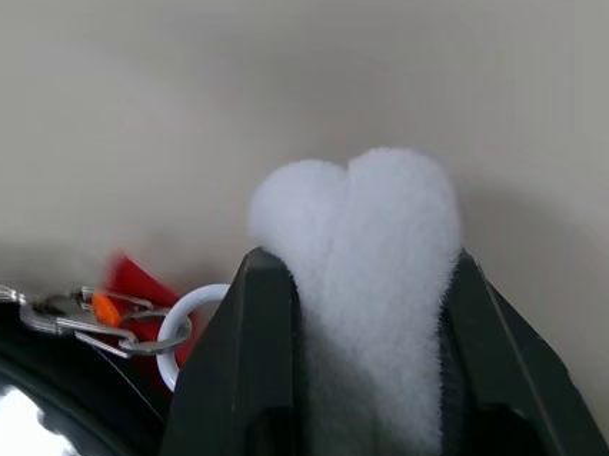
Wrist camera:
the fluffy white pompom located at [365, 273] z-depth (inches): 3
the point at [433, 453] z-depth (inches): 3
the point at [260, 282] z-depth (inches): 3
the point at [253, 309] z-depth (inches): 3
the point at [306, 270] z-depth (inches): 3
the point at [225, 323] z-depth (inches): 3
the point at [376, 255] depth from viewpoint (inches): 3
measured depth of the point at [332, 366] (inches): 3
